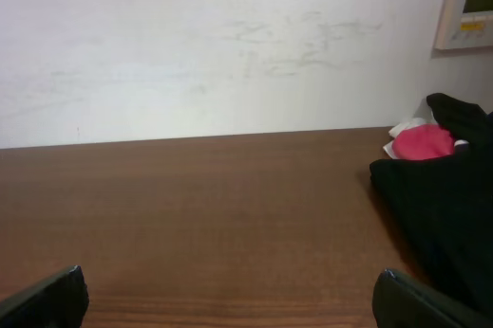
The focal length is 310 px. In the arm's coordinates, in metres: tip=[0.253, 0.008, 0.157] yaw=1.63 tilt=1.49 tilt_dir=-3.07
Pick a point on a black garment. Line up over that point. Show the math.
Black garment: at (459, 197)
Where the gripper would land: below the image
Gap right in the image ≈ 0.263 m
Gap up in the image ≈ 0.243 m
Image right, in the arm's axes = (cos(yaw), sin(yaw)) = (cos(1.63), sin(1.63)) = (-0.059, 0.998)
Image up, in the arm's axes = (-sin(yaw), cos(yaw)) = (-0.998, -0.059)
Move = gap right · image right + gap up · image up = 0.263 · (-0.059, 0.998) + 0.243 · (-0.998, -0.059) = (-0.258, 0.248) m
Target = tip + move = (0.253, 0.008) + (-0.258, 0.248) = (-0.005, 0.256) m
Length of the move = √((-0.258)² + 0.248²) = 0.358 m
Lined up before the move (within 0.02 m)? 0.358 ≥ 0.02, so no
